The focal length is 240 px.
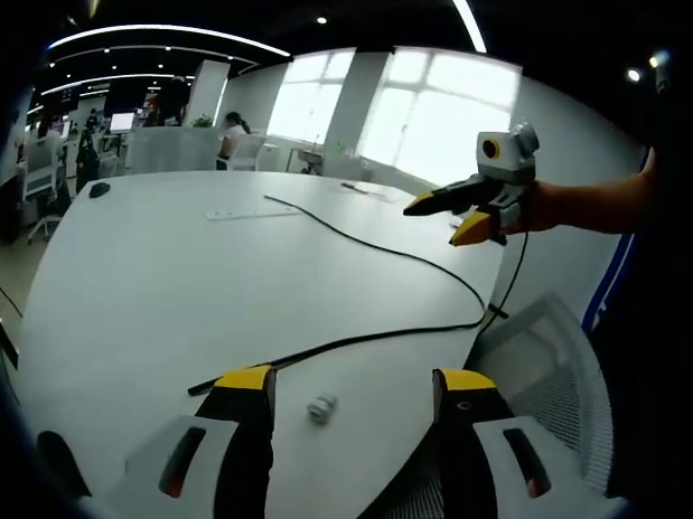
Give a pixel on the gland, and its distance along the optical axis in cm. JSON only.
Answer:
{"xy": [321, 408], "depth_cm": 20.2}

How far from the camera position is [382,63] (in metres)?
2.54

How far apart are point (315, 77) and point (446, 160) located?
3081 millimetres

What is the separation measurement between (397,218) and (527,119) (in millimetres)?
2093

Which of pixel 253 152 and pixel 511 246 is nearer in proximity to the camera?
pixel 511 246

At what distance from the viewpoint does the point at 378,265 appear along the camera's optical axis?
1.779 ft

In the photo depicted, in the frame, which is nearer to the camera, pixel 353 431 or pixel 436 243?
pixel 353 431

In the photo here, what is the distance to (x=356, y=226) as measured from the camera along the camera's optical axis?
0.76 meters

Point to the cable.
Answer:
(361, 339)

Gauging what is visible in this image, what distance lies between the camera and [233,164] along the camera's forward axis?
2.53 meters

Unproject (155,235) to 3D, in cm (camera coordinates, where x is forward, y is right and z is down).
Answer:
(36.8, -39.2, -5.1)

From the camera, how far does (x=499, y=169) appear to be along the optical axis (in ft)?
0.78

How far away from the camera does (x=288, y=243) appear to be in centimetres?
51.0

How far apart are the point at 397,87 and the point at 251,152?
2.14 m

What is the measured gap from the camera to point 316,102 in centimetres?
353.6

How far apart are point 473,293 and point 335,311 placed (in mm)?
411

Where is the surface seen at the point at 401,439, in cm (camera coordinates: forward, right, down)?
(18.9, 5.5, 18.5)

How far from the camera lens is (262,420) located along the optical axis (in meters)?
0.06

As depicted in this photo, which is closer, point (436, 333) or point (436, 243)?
point (436, 333)
